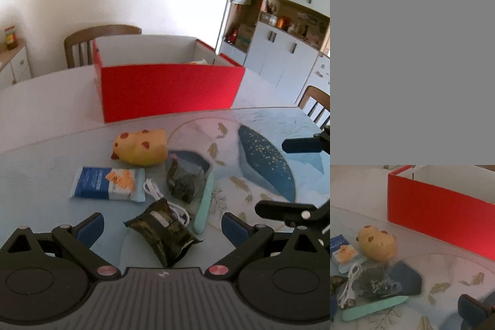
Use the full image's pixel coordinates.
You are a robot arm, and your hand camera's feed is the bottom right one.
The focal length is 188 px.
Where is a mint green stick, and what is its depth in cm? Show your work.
Location: (375, 307)
Endpoints: (340, 317), (408, 298)
Size in the image = sqrt((408 - 340)**2 + (317 - 298)**2) = 71 px
True size ~ 9.5 cm
Depth = focal length * true size / size in the image = 188 * 9.5 / 71 = 25.2 cm
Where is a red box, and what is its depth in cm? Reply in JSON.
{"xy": [455, 220], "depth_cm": 31.2}
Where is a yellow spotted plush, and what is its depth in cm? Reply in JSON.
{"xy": [377, 243], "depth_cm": 27.3}
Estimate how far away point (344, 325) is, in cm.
22.3
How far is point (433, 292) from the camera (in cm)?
26.9
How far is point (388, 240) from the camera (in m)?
0.28
